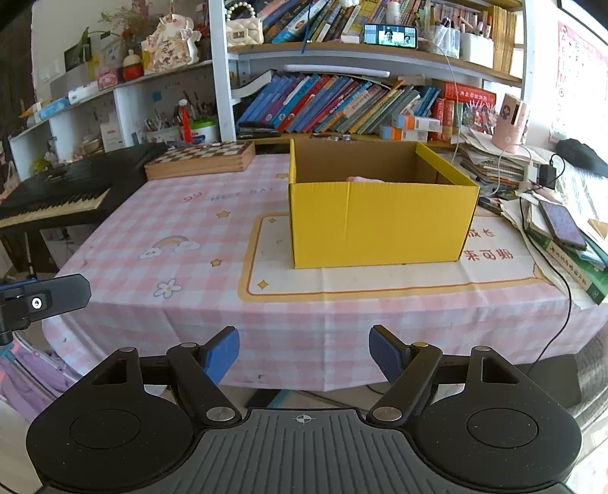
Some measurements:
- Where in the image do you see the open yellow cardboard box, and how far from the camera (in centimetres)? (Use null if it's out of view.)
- (x=380, y=220), 33 cm
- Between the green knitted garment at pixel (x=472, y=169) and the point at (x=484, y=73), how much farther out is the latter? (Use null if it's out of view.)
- null
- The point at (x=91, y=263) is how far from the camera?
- approx. 39 cm
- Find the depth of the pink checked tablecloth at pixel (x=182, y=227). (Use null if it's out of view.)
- approx. 47 cm
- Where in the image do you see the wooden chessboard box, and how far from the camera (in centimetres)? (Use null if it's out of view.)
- (x=201, y=157), 66 cm
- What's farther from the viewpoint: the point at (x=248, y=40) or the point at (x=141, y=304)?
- the point at (x=248, y=40)
